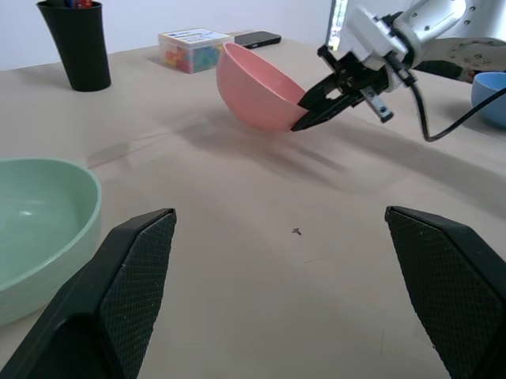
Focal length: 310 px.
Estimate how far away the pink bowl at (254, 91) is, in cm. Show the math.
Physical size ≈ 10.9 cm
Edges: (218, 64), (295, 121)
Apparent size = √((295 - 218)² + (121 - 64)²) = 96 px
Depth = focal length × physical size / apparent size = 310 × 10.9 / 96 = 35.2 cm
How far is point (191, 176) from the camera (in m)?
0.337
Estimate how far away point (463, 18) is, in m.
0.299
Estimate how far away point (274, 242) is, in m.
0.265
